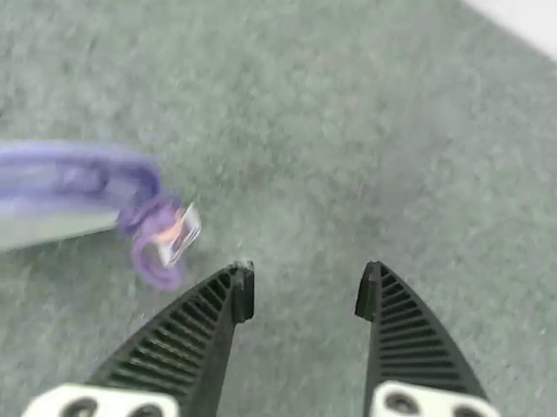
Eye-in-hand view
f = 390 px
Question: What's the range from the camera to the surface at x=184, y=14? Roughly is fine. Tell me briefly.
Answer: The estimated depth of the surface at x=184, y=14 from the camera is 34 cm.

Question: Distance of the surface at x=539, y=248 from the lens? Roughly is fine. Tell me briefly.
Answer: From the lens, the surface at x=539, y=248 is about 41 cm away.

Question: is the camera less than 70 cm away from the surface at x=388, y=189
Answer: Yes.

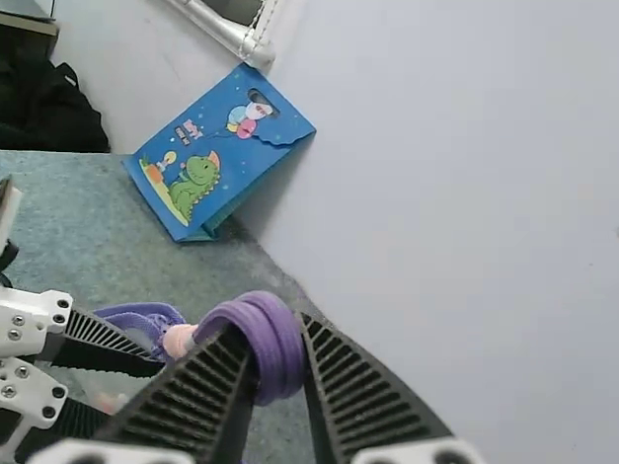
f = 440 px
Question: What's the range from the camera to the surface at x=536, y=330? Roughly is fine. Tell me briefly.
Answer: The estimated depth of the surface at x=536, y=330 from the camera is 51 cm.

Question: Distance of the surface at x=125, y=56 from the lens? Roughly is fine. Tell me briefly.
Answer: From the lens, the surface at x=125, y=56 is about 103 cm away.

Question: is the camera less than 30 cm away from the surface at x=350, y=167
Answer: No.

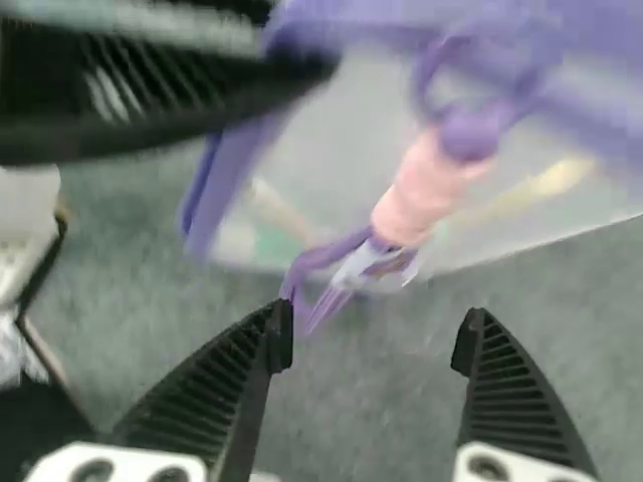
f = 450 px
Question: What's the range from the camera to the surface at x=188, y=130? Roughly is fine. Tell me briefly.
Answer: The estimated depth of the surface at x=188, y=130 from the camera is 8 cm.

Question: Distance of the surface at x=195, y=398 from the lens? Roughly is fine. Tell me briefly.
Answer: From the lens, the surface at x=195, y=398 is about 9 cm away.

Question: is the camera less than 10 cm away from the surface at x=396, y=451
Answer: No.

